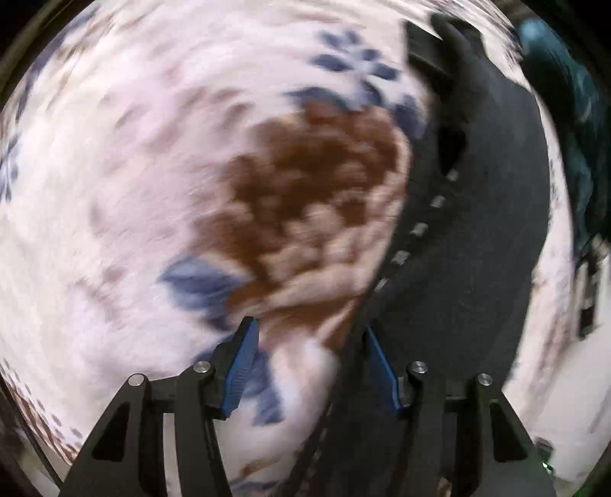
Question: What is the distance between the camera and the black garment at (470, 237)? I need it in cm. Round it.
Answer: 13cm.

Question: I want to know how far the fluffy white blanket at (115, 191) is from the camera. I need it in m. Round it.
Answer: 0.08m.

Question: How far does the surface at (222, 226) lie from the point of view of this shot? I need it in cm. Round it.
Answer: 10cm.

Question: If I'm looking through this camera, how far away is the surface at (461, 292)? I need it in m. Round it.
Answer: 0.12m.

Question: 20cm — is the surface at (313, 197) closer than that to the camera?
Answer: Yes.

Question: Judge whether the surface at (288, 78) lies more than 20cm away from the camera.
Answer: No.

